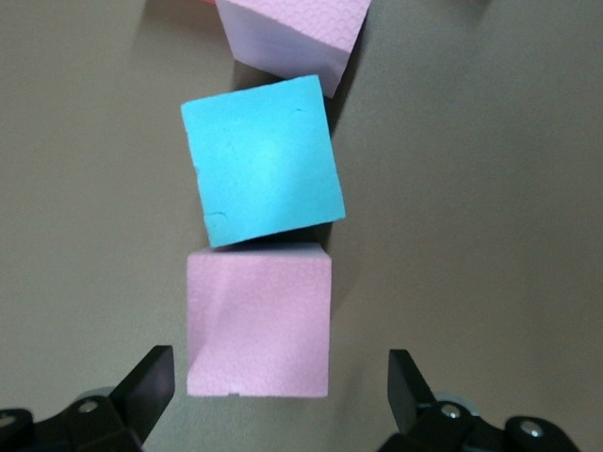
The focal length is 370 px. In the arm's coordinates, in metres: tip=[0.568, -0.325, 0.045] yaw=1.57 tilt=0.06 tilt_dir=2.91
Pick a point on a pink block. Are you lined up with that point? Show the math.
Pink block: at (259, 325)
Going straight down, the gripper lands at: (281, 368)
Gap right in the image: about -0.007 m
Gap up in the image: about 0.023 m
Image right, in the arm's axes = (cos(yaw), sin(yaw)) = (cos(1.57), sin(1.57)) = (0.001, 1.000)
Image up, in the arm's axes = (-sin(yaw), cos(yaw)) = (-1.000, 0.001)
Move = gap right * image right + gap up * image up = -0.007 * (0.001, 1.000) + 0.023 * (-1.000, 0.001) = (-0.023, -0.007) m
Goal = tip + move = (0.568, -0.325) + (-0.023, -0.007) = (0.545, -0.332) m
Length of the move = sqrt((-0.023)^2 + (-0.007)^2) = 0.024 m
Lined up (within 0.02 m)? 0.024 >= 0.02, so no
